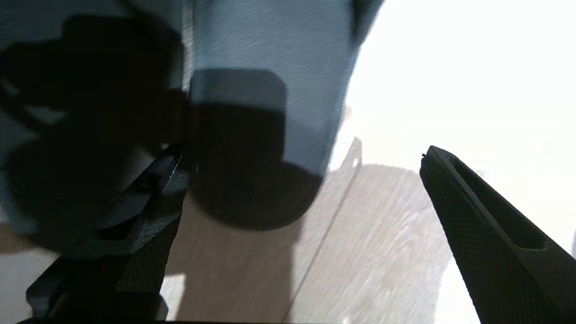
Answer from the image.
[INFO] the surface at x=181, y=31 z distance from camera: 5.2 in.
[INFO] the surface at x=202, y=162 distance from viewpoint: 6.0 in.
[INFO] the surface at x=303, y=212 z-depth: 7.3 in.
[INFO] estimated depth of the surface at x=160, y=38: 5.2 in.
